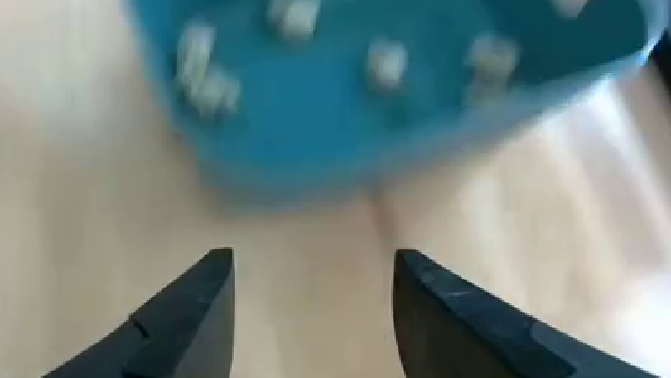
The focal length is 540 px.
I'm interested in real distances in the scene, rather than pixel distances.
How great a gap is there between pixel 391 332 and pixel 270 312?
4.1 cm

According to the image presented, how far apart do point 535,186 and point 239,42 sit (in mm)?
127

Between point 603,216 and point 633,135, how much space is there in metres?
0.042

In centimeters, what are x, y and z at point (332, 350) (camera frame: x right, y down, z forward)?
(-0.2, 5.3, 17.7)

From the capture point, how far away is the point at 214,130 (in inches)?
7.61

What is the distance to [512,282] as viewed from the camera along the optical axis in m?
0.199

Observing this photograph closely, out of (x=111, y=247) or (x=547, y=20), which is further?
(x=547, y=20)

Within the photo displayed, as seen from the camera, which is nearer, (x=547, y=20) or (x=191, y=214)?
(x=191, y=214)

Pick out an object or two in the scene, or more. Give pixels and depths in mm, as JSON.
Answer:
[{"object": "blue tray", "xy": [385, 43], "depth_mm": 222}]

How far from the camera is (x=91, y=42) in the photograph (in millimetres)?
200

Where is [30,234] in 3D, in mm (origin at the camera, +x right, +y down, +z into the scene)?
(-102, 15, 169)

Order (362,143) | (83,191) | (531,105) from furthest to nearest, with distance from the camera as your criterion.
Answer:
(362,143)
(83,191)
(531,105)

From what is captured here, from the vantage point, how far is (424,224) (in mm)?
200

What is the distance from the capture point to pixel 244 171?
0.428 ft

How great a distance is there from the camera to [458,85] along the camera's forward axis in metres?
0.223

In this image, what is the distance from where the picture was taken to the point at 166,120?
0.194 meters

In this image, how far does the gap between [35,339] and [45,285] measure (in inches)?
0.66

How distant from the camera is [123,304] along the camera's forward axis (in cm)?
16.8
